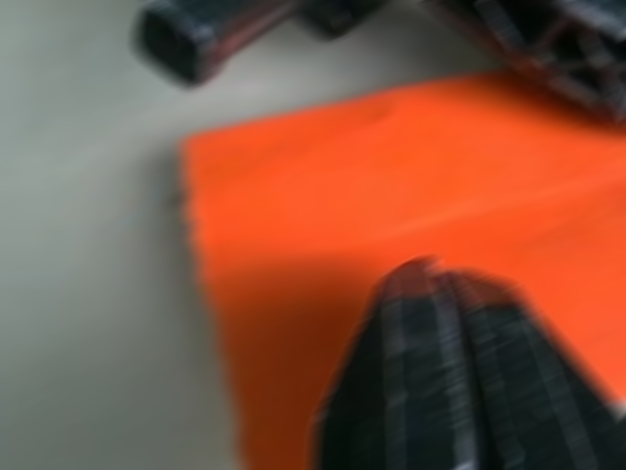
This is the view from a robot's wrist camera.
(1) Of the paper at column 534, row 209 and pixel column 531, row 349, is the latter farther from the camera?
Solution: no
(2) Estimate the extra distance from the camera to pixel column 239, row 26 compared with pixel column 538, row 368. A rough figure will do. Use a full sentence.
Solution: The difference in camera distance, pixel column 239, row 26 minus pixel column 538, row 368, is 4 cm.
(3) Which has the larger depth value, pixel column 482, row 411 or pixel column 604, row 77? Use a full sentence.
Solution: Given pixel column 482, row 411 and pixel column 604, row 77, the farther one from the lens is pixel column 604, row 77.
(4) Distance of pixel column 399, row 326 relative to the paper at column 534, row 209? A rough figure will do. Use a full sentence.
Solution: The actual distance between the paper at column 534, row 209 and pixel column 399, row 326 is close to 6 cm.
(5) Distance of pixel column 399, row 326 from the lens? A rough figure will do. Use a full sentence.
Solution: In camera coordinates, pixel column 399, row 326 has a depth of 7 cm.
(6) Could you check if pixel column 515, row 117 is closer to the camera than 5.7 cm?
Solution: no
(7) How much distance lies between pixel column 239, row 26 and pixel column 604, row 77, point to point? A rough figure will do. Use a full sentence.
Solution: Pixel column 239, row 26 and pixel column 604, row 77 are 7 cm apart.
